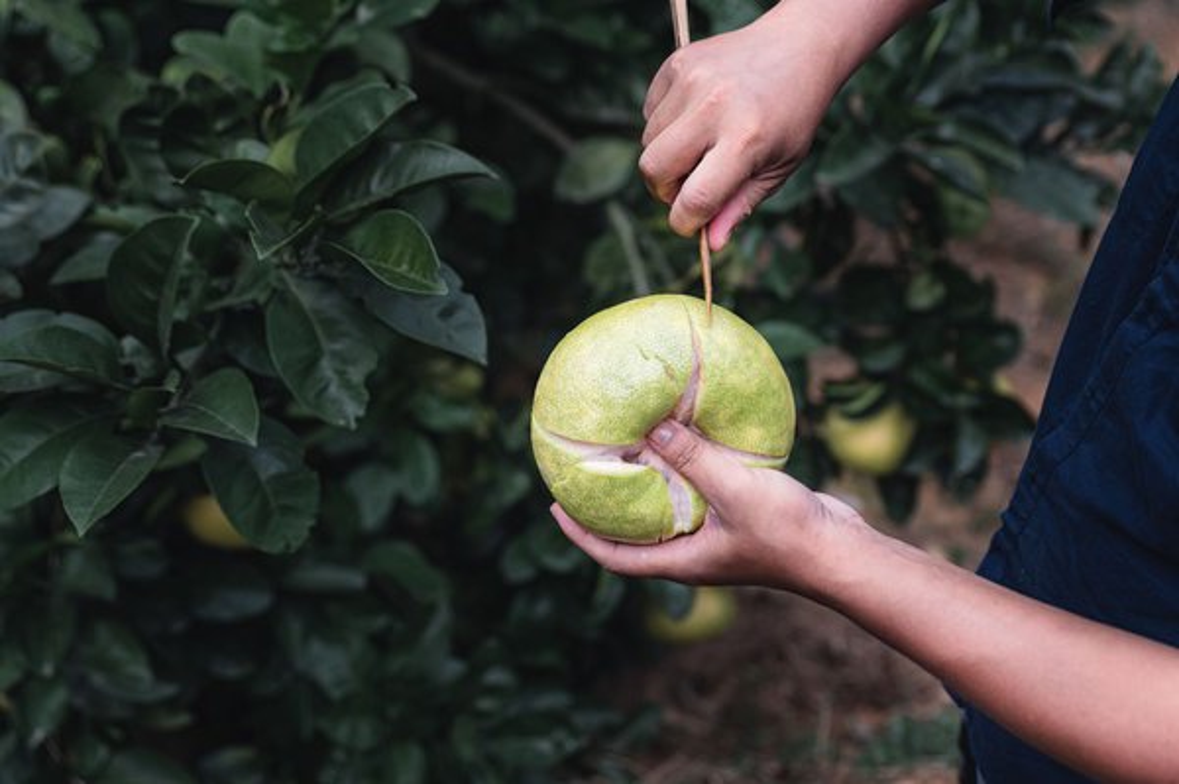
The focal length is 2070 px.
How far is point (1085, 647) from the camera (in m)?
0.938
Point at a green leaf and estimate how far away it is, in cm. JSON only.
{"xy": [399, 173], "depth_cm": 121.5}
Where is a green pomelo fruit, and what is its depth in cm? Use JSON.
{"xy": [649, 393], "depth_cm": 108.5}
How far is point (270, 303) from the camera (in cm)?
123.1
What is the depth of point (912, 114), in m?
1.590
